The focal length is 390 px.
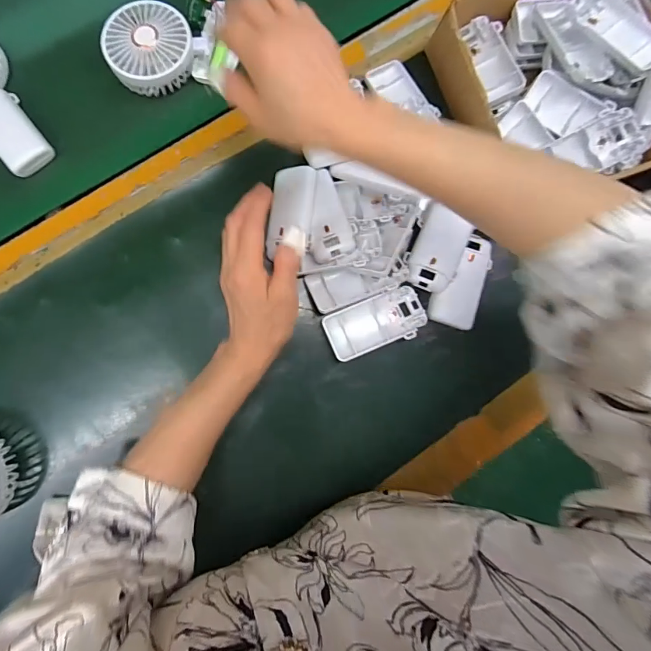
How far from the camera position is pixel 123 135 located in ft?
1.315

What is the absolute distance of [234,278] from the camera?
295 mm

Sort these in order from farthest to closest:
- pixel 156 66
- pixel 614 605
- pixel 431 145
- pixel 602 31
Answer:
1. pixel 602 31
2. pixel 156 66
3. pixel 431 145
4. pixel 614 605

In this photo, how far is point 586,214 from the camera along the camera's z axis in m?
0.232

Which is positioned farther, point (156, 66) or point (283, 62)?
point (156, 66)

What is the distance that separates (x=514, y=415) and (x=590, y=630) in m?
0.228

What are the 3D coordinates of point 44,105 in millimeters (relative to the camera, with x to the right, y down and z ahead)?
(-298, -234, 350)

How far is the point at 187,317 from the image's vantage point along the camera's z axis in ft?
1.253

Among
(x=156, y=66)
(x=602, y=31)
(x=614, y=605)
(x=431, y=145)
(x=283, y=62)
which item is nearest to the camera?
(x=614, y=605)

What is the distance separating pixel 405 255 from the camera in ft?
1.331

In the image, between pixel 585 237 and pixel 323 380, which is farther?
pixel 323 380

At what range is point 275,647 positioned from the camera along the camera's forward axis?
0.249 meters

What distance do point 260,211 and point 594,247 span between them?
217mm

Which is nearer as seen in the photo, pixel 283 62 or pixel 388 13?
pixel 283 62

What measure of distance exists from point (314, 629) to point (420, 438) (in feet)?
0.660

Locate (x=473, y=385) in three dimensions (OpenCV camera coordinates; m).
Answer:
(0.138, 0.051, 0.423)

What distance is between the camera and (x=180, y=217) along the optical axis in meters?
0.364

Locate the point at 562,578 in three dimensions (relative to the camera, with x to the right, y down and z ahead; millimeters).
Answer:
(104, 111, 216)

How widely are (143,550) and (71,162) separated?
380 mm

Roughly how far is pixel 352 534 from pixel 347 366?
140 millimetres

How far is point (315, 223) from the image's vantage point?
36.1cm

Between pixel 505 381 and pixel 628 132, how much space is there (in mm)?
267

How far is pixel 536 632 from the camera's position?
0.211 metres
